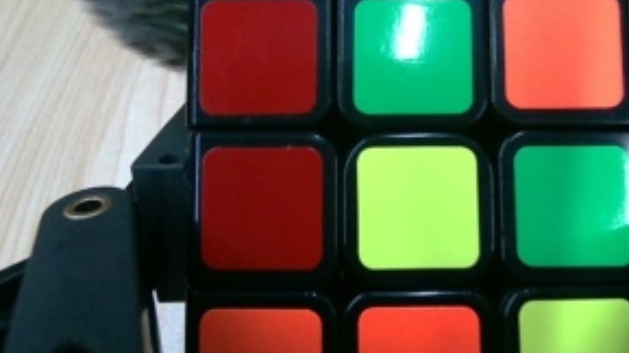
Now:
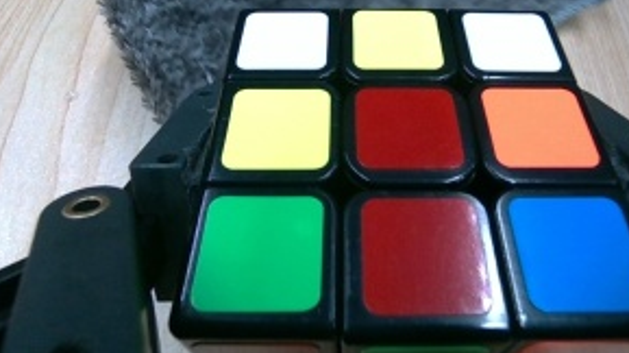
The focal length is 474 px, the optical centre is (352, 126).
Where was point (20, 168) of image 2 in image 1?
hidden
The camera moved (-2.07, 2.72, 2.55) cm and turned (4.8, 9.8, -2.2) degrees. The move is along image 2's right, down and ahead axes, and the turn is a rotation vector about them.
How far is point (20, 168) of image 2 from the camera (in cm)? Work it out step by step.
Same point in image 1: hidden, so can't triangulate
Estimated depth ≈ 13.4 cm
